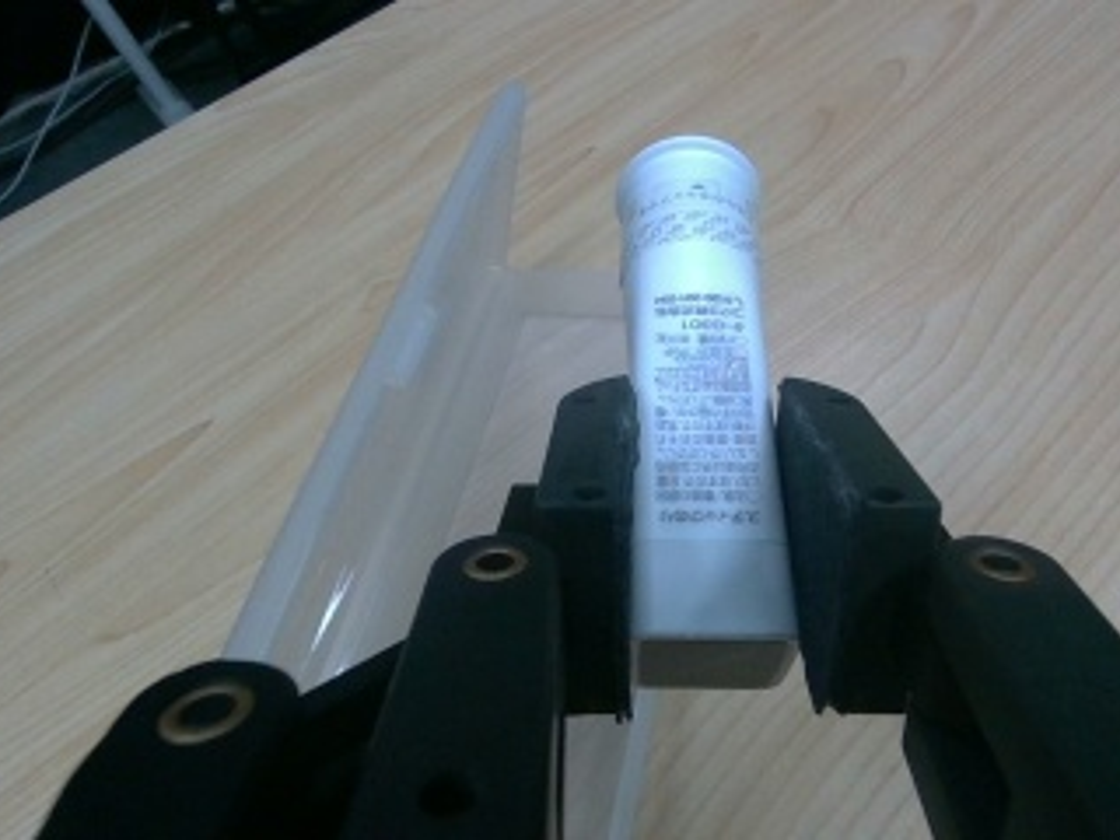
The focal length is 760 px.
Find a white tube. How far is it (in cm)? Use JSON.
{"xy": [698, 372], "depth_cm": 10.6}
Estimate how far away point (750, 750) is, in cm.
17.3
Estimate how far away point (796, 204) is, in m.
0.270
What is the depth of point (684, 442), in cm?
9.9
